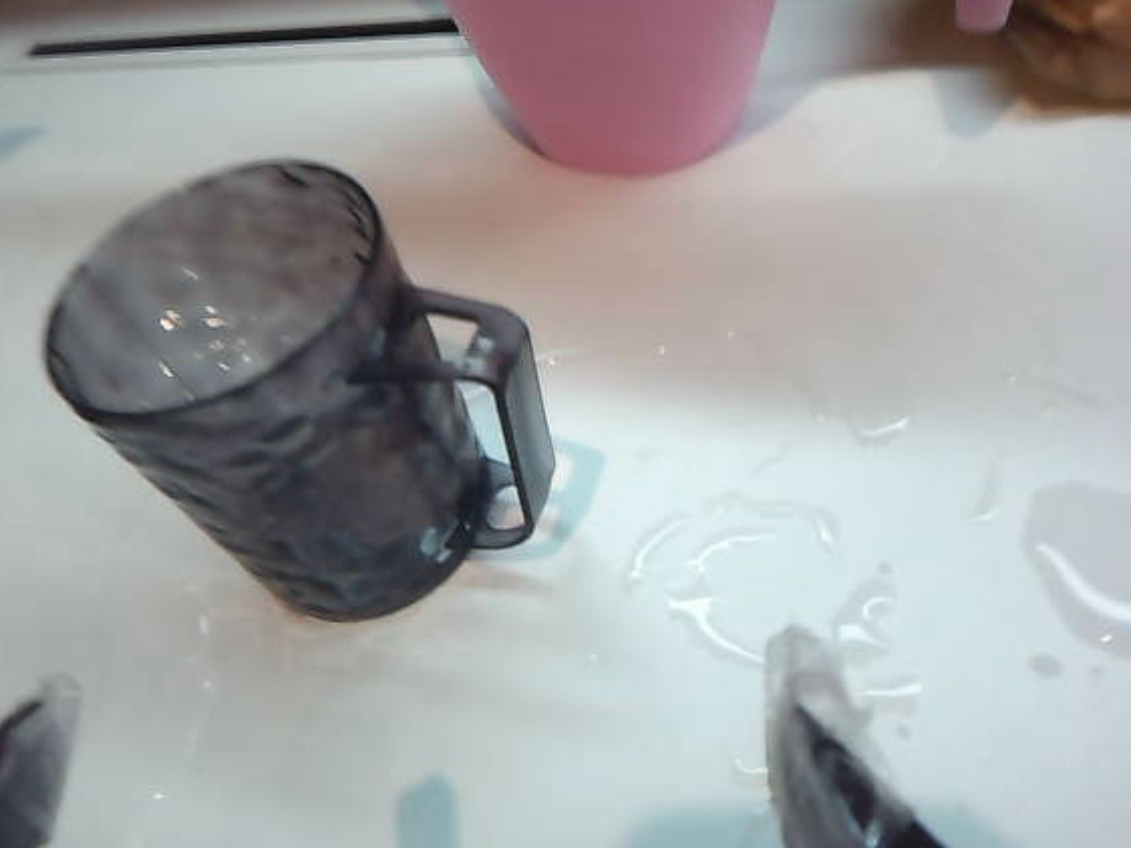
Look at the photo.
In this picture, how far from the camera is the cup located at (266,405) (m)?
Depth: 0.178m.

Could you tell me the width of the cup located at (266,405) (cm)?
That'd be about 7.4cm.

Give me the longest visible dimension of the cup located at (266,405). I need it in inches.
Around 5.0in, longest side.

